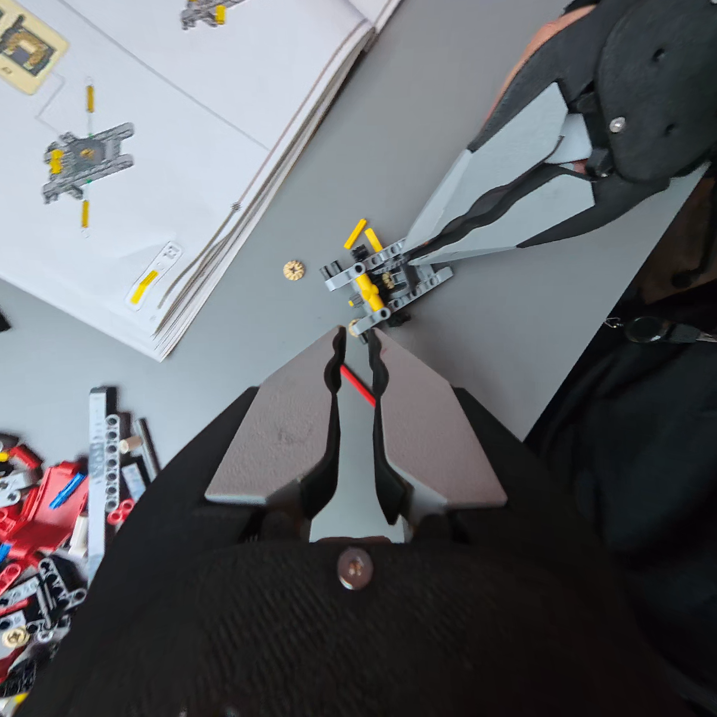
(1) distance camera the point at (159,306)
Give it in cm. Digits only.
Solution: 17.7
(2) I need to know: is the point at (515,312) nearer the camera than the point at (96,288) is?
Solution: nope
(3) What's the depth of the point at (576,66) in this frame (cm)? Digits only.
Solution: 13.1
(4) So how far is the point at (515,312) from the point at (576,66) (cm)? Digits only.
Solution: 14.2
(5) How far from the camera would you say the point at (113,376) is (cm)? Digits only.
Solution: 18.2
